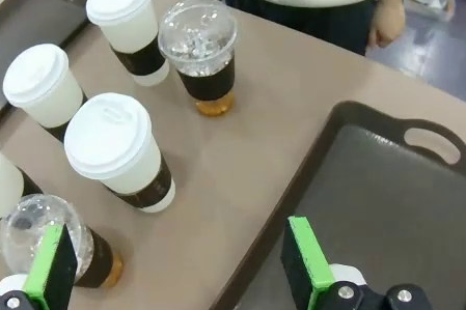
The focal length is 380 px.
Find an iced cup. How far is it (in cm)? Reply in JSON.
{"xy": [199, 27], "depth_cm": 40.2}
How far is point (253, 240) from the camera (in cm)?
43.0
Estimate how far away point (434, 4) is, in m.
1.68
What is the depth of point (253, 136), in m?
0.50
